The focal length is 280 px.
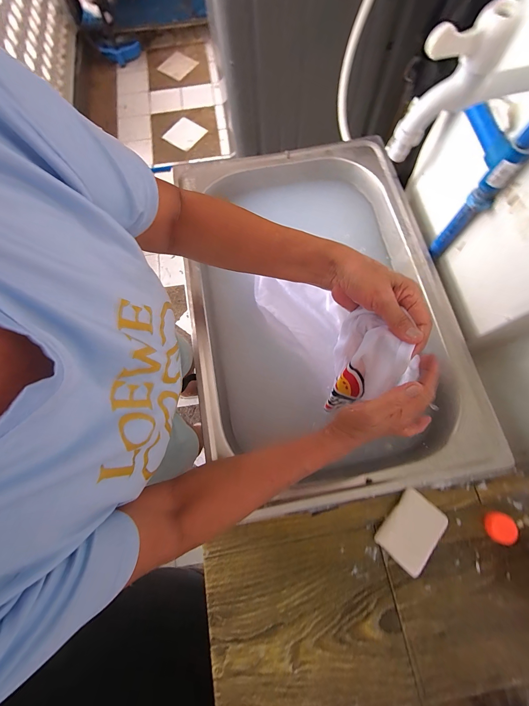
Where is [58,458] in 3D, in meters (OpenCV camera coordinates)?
(-0.121, 0.062, 0.163)

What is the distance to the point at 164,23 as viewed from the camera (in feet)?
5.530

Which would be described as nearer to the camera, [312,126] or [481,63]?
[481,63]

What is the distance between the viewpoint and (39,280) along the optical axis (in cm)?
15.7

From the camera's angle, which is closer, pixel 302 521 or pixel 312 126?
pixel 302 521

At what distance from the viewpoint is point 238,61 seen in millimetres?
698

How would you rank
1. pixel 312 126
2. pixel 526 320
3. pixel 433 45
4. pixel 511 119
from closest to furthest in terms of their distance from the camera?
pixel 433 45 < pixel 511 119 < pixel 526 320 < pixel 312 126

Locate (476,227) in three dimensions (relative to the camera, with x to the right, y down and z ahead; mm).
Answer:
(300, -177, 393)

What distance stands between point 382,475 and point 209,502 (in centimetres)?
22.4

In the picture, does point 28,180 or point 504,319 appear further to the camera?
point 504,319

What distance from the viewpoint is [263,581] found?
33.7 centimetres

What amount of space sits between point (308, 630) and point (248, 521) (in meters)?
0.132

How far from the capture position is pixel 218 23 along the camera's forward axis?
2.095ft

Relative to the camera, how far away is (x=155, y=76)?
1.722 meters

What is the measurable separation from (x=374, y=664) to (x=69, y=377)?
43.2 cm

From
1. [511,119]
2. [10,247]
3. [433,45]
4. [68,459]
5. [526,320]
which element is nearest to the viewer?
[10,247]

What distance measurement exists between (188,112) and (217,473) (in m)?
2.086

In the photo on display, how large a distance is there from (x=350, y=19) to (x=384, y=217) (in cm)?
51.4

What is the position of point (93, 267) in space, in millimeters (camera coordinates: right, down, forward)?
(-120, -60, 196)

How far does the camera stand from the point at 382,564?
337mm

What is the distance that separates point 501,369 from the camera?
0.469 metres

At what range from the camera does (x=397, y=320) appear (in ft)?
0.922

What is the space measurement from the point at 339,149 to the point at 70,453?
0.629 m
